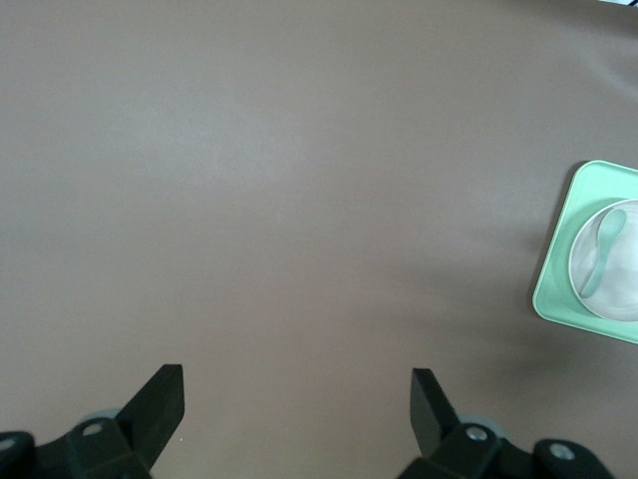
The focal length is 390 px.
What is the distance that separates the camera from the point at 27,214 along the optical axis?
2.083 feet

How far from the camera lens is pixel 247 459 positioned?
66.9 centimetres

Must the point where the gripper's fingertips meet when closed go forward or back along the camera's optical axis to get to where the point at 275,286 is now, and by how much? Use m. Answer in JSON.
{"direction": "forward", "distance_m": 0.475}

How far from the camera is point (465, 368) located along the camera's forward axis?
0.65 meters

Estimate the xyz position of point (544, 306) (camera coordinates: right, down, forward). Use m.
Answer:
(0.366, 0.103, 0.630)

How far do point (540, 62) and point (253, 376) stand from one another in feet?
2.25

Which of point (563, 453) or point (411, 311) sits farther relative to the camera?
point (411, 311)

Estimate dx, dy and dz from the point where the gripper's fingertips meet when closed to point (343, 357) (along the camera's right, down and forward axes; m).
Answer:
(0.046, 0.129, 0.485)

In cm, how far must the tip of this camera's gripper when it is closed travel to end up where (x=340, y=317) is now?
48.4

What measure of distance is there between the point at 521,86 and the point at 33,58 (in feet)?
2.54

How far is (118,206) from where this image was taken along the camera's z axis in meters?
0.63

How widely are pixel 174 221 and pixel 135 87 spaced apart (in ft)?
0.72

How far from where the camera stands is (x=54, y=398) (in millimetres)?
665

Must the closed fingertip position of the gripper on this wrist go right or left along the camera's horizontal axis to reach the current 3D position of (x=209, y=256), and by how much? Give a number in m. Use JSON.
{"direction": "left", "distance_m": 0.175}

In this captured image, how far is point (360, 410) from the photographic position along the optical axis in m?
0.66

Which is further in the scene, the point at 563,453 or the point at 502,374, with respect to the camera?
the point at 502,374

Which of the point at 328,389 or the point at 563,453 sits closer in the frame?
the point at 563,453

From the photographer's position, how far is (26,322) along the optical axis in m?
0.65

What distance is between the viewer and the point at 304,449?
2.183 ft

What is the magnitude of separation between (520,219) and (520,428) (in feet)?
1.17

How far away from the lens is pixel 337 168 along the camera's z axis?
24.37 inches

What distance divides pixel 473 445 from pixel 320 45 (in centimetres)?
62.0

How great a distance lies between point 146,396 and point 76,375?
672 mm

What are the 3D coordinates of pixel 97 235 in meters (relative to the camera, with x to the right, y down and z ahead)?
(-0.373, -0.015, 0.636)

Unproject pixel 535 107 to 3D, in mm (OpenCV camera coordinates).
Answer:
(337, -215, 605)
